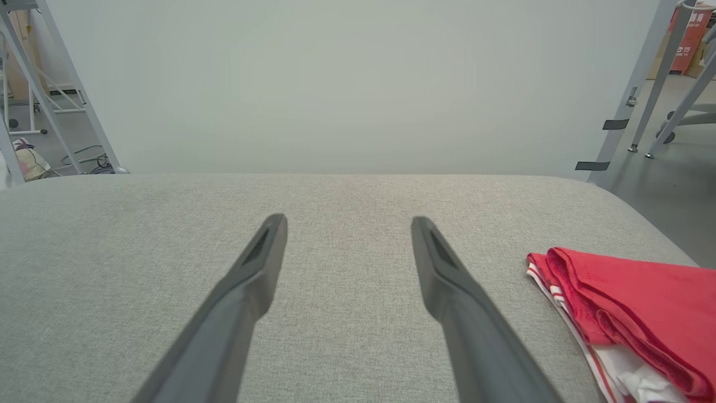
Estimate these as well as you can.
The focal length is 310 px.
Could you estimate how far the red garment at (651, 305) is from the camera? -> About 0.256 m from the camera.
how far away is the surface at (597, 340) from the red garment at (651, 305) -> About 0.058 m, straight-line.
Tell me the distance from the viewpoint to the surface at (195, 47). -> The surface at (195, 47) sits about 0.616 m away.
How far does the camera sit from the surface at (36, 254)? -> The depth is 0.346 m.
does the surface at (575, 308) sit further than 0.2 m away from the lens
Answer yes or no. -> yes
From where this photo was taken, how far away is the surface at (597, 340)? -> I'd estimate 0.245 m.
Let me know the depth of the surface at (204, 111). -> 0.698 m.
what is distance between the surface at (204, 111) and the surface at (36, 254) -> Best guess: 0.449 m.
